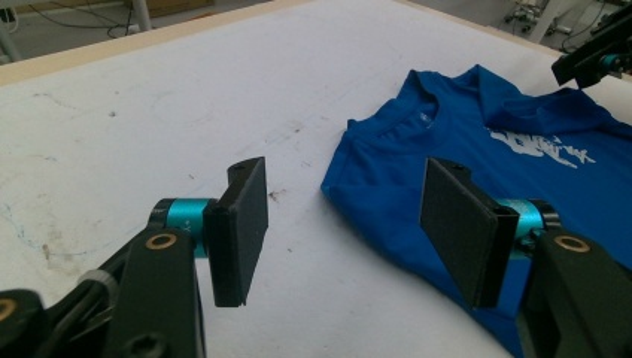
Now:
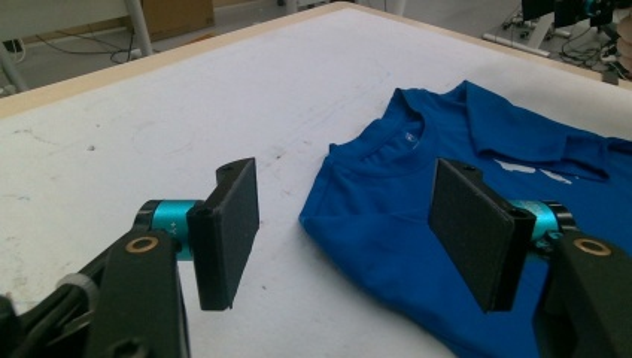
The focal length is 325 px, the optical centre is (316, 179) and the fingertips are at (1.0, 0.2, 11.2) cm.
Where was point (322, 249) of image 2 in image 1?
[344, 217]
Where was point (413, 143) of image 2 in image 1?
[427, 123]
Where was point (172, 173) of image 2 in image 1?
[194, 142]
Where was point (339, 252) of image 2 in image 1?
[361, 219]
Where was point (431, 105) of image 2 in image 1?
[444, 88]
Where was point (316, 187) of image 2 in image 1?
[335, 160]
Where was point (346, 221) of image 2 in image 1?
[367, 191]
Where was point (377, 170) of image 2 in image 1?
[394, 147]
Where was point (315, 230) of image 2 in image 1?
[338, 197]
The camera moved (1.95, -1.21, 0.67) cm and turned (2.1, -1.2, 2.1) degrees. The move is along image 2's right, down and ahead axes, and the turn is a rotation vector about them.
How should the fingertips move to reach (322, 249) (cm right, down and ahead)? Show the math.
Match in image 1: (344, 217)
Lens distortion: small
With the camera's turn undone = (344, 217) rotated by (-2.1, 1.2, -2.1) degrees = (353, 228)
Parallax in x = 353 − 322 = 31 px
Pixels from centre = 353 − 316 = 37 px
Depth = (focal length × move right − pixels from centre × move ahead) / parallax = (325 × 1.95 − 37 × 0.67) / 31 = (633.75 − 24.79) / 31 = 608.96 / 31 = 19.6 cm
Right of the camera = (x − centre x) × depth / focal length = (322 − 316) × 19.6 / 325 = 0.4 cm
Down from the camera = (y − centre y) × depth / focal length = (249 − 179) × 19.6 / 325 = 4.2 cm
Offset = (right, down, depth) − fingertips = (0.4, 4.2, 19.6) − (1.0, 0.2, 11.2) = (-0.6, 4.0, 8.4) cm
If I closed now, would that point be between the fingertips? no
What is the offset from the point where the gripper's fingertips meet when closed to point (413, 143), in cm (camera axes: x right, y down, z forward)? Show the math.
Match in image 1: (427, 123)
Lens distortion: small
With the camera's turn undone = (427, 123) rotated by (-2.1, 1.2, -2.1) degrees = (432, 131)
Parallax in x = 432 − 413 = 19 px
Pixels from centre = 432 − 316 = 116 px
Depth = (focal length × move right − pixels from centre × move ahead) / parallax = (325 × 1.95 − 116 × 0.67) / 19 = (633.75 − 77.72) / 19 = 556.03 / 19 = 29.3 cm
Right of the camera = (x − centre x) × depth / focal length = (413 − 316) × 29.3 / 325 = 8.7 cm
Down from the camera = (y − centre y) × depth / focal length = (143 − 179) × 29.3 / 325 = -3.2 cm
Offset = (right, down, depth) − fingertips = (8.7, -3.2, 29.3) − (1.0, 0.2, 11.2) = (7.7, -3.4, 18.1) cm
If I closed now, would that point be between the fingertips? no
